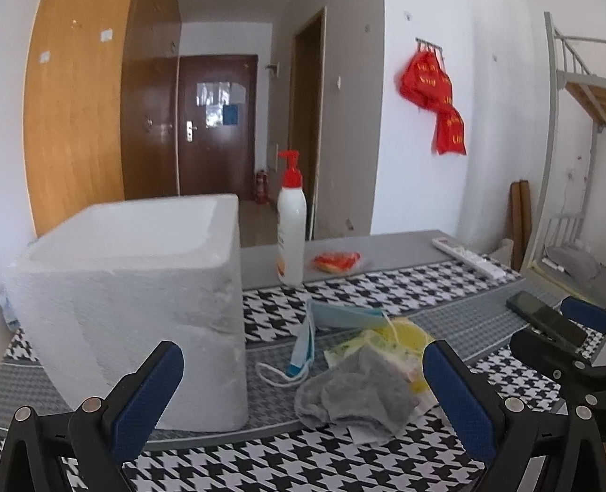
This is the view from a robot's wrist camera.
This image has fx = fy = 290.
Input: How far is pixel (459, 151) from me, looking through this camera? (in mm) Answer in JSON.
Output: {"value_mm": 1475}
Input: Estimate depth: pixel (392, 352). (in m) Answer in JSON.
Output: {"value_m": 0.259}
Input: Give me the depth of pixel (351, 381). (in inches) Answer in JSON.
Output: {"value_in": 9.1}
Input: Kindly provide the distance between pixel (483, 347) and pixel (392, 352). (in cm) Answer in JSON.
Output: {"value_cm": 16.0}
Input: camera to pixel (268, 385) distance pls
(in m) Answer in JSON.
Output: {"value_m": 0.263}
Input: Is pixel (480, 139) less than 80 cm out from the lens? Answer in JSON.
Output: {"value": false}
